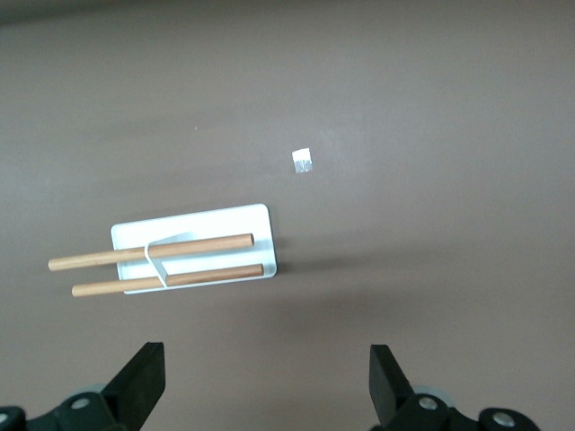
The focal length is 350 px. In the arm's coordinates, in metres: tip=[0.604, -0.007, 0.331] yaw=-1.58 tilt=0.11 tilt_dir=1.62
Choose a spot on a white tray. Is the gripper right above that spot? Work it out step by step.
White tray: at (225, 220)
Going straight down, the gripper lands at: (309, 240)
Offset right in the image ≈ -0.120 m
Offset up in the image ≈ 0.030 m
Image right, in the arm's axes = (cos(yaw), sin(yaw)) = (cos(-1.58), sin(-1.58)) = (-0.009, -1.000)
Image up, in the arm's axes = (-sin(yaw), cos(yaw)) = (1.000, -0.009)
Move = offset right × image right + offset up × image up = -0.120 × (-0.009, -1.000) + 0.030 × (1.000, -0.009) = (0.031, 0.120) m
Goal = tip + move = (0.604, -0.007) + (0.031, 0.120) = (0.635, 0.113) m
Length of the move = √(0.031² + 0.120²) = 0.124 m
Lined up (within 0.02 m)? 0.124 ≥ 0.02, so no
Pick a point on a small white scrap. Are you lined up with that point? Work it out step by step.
Small white scrap: at (304, 161)
Going straight down, the gripper lands at: (309, 240)
Offset right in the image ≈ -0.005 m
Offset up in the image ≈ 0.112 m
Image right, in the arm's axes = (cos(yaw), sin(yaw)) = (cos(-1.58), sin(-1.58)) = (-0.009, -1.000)
Image up, in the arm's axes = (-sin(yaw), cos(yaw)) = (1.000, -0.009)
Move = offset right × image right + offset up × image up = -0.005 × (-0.009, -1.000) + 0.112 × (1.000, -0.009) = (0.112, 0.004) m
Goal = tip + move = (0.604, -0.007) + (0.112, 0.004) = (0.716, -0.003) m
Length of the move = √(0.112² + 0.004²) = 0.112 m
Lined up (within 0.02 m)? 0.112 ≥ 0.02, so no
